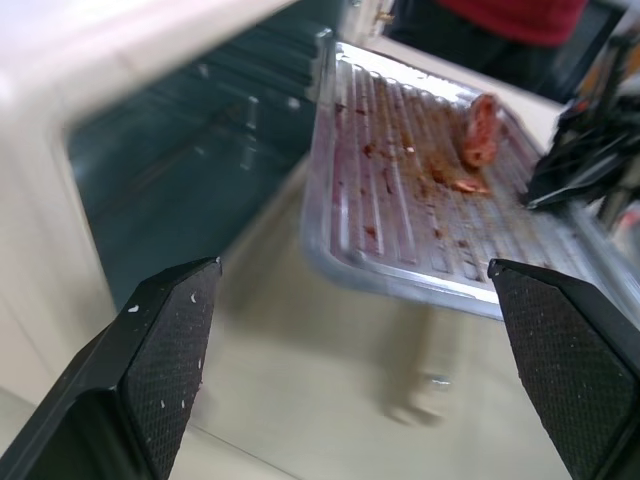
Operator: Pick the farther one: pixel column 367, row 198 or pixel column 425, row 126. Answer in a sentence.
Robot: Pixel column 425, row 126 is the farther one.
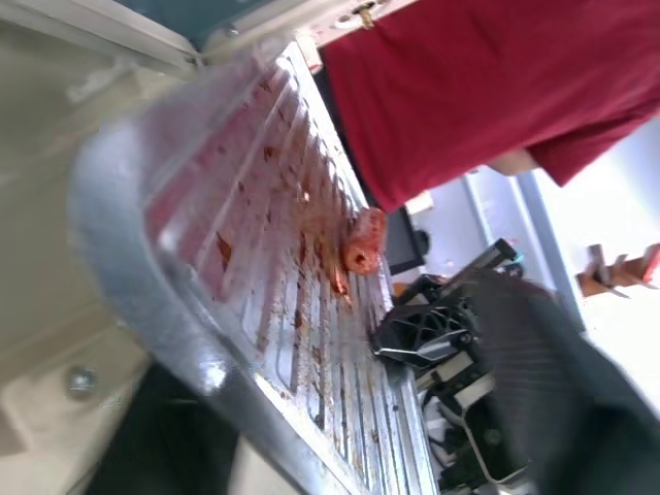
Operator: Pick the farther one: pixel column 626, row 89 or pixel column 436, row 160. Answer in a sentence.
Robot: Pixel column 436, row 160 is the farther one.
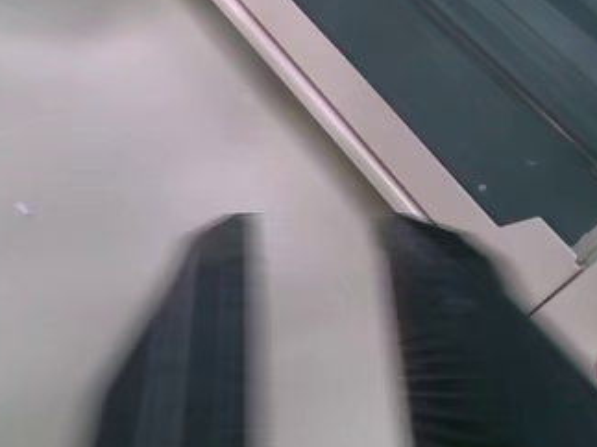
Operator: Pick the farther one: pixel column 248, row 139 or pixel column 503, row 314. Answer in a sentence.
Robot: Pixel column 248, row 139 is the farther one.
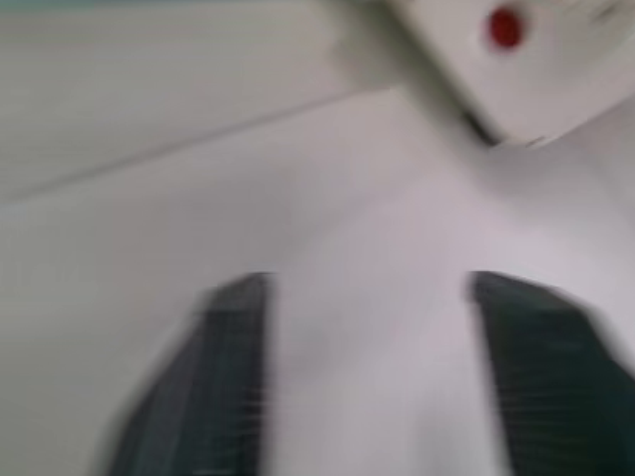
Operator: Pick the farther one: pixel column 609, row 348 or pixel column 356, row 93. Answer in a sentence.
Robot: Pixel column 356, row 93 is the farther one.
